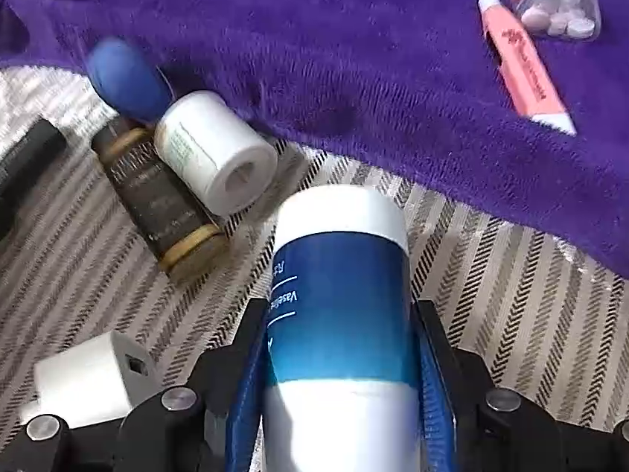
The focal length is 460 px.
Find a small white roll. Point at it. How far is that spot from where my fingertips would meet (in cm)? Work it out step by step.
Where the fingertips would meet: at (345, 322), depth: about 12.9 cm
Small white roll: at (214, 151), depth: about 13.0 cm
Forward = object depth - fingertip depth = 13.0 - 12.9 = 0.1 cm
Right of the fingertips: about -3.9 cm
Down from the fingertips: about -5.0 cm
Straight-line distance = sqrt(forward^2 + right^2 + down^2) = sqrt(0.1^2 + (-3.9)^2 + (-5.0)^2) = 6.3 cm
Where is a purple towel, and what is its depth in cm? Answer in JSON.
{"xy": [338, 33], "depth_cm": 18.6}
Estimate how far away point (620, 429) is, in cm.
6.5
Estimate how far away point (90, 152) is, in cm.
16.8
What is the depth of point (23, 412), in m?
0.11
